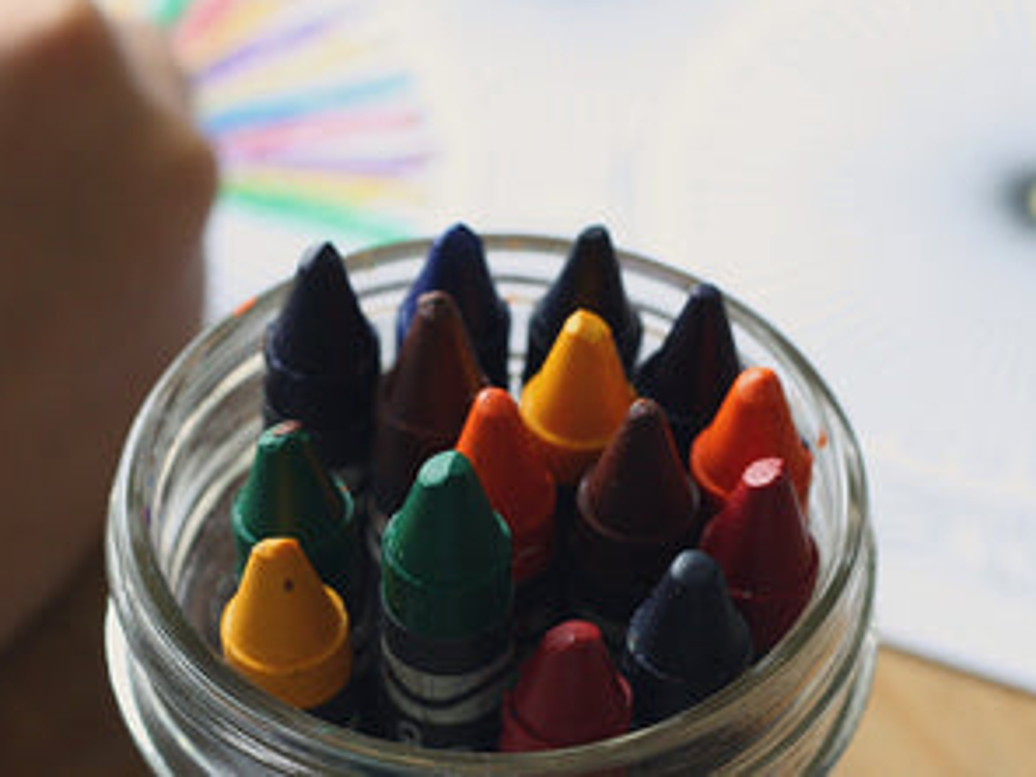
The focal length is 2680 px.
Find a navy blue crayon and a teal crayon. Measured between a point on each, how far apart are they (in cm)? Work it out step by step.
Navy blue crayon: pixel (323, 365), depth ~ 23.3 cm
Teal crayon: pixel (446, 610), depth ~ 21.6 cm
Offset across the image ~ 2.2 cm
Depth offset = 23.3 - 21.6 = 1.7 cm
Total distance = sqrt(offset across the image**2 + depth offset**2) = sqrt(2.2**2 + 1.7**2) = 2.8 cm
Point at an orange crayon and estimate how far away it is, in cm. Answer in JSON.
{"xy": [288, 631], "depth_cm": 21.7}
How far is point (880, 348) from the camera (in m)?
0.326
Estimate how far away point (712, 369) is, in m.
0.233
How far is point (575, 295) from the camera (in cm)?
23.8
